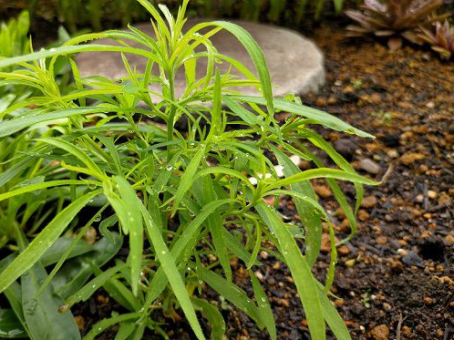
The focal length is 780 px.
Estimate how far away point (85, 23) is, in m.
0.976
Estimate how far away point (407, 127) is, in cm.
73.6
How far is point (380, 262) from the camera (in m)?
0.594
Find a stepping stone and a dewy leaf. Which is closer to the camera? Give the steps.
Stepping stone: pixel (273, 41), depth ≈ 86.4 cm
Dewy leaf: pixel (300, 279), depth ≈ 39.2 cm
Compare the depths: 39.2 < 86.4
Answer: dewy leaf
